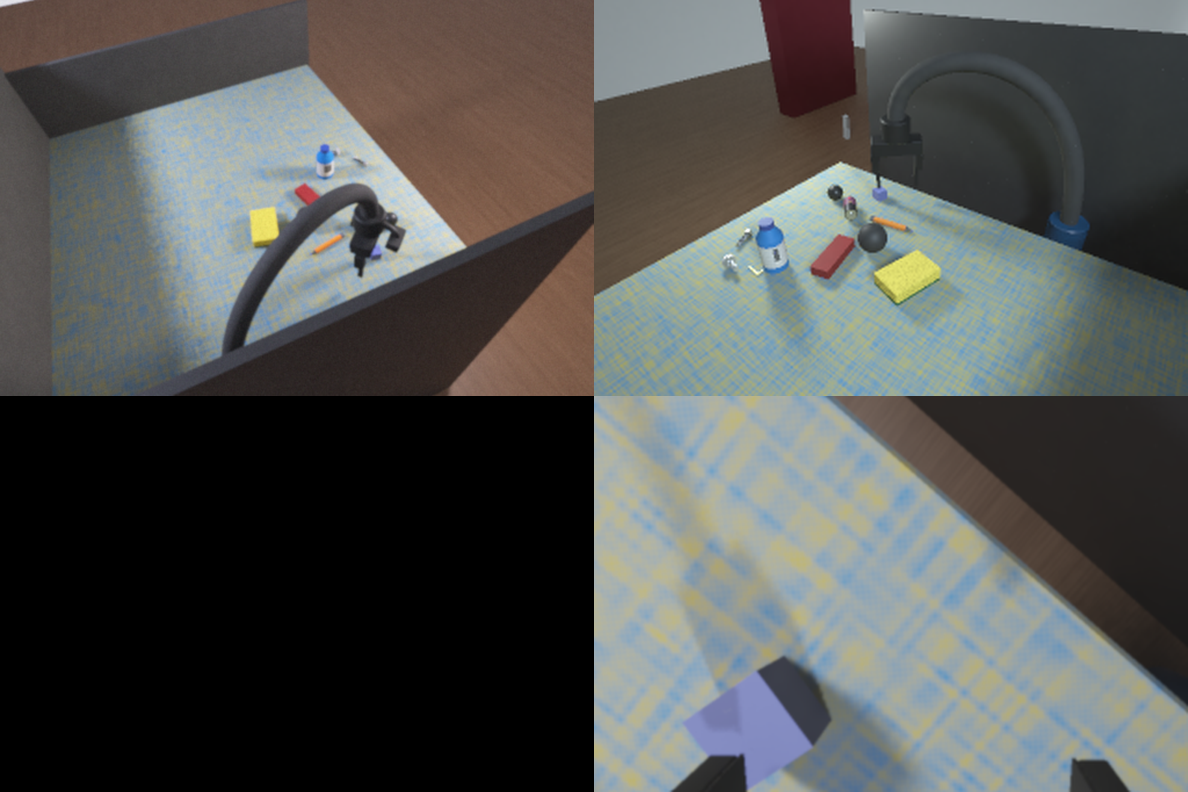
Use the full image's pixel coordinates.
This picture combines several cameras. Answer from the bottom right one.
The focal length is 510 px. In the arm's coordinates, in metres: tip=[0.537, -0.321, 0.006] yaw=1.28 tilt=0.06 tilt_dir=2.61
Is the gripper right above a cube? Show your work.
Cube: at (761, 719)
Spot straight below the gripper: (912, 731)
Error right in the picture ≈ -0.043 m
Error up in the picture ≈ 0.012 m
Picture right, in the arm's axes = (cos(yaw), sin(yaw)) = (cos(1.28), sin(1.28)) = (0.287, 0.958)
Picture up, in the arm's axes = (-sin(yaw), cos(yaw)) = (-0.958, 0.287)
Move = error right · picture right + error up · picture up = -0.043 · (0.287, 0.958) + 0.012 · (-0.958, 0.287) = (-0.024, -0.038) m
New position = tip + move = (0.537, -0.321) + (-0.024, -0.038) = (0.513, -0.359) m
Distance to move = √((-0.024)² + (-0.038)²) = 0.045 m
Lined up (within 0.02 m)? 0.045 ≥ 0.02, so no
